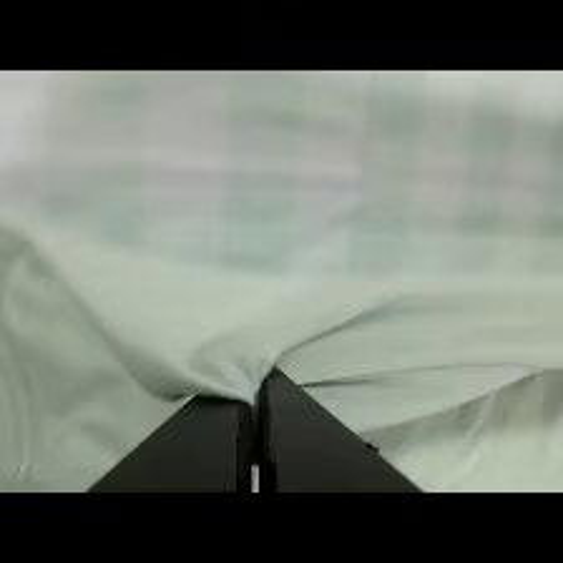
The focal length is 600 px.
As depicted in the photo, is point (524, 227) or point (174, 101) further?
point (524, 227)

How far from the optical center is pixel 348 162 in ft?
1.028

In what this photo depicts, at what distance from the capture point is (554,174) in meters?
0.396

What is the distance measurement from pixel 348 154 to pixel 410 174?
0.150 feet

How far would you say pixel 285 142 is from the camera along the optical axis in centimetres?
29.2

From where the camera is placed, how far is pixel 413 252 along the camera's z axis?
1.153 feet

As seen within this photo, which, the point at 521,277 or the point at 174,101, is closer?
the point at 174,101

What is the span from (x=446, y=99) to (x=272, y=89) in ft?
0.367

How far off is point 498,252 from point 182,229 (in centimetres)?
21.9

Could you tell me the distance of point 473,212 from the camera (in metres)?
0.368

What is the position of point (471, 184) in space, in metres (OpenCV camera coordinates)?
(0.125, -0.064, 0.361)

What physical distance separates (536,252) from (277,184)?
0.689ft

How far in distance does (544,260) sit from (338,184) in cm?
18.5

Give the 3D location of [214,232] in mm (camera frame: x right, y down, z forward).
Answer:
(-22, -28, 285)

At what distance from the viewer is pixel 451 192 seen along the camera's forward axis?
13.96 inches

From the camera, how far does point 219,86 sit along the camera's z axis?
0.884ft

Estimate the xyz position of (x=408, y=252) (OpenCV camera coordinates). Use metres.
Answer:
(0.084, -0.022, 0.349)

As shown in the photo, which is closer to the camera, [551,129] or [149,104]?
[149,104]

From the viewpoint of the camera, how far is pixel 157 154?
26.2cm

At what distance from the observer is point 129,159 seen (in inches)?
10.12

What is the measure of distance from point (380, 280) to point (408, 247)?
26 millimetres
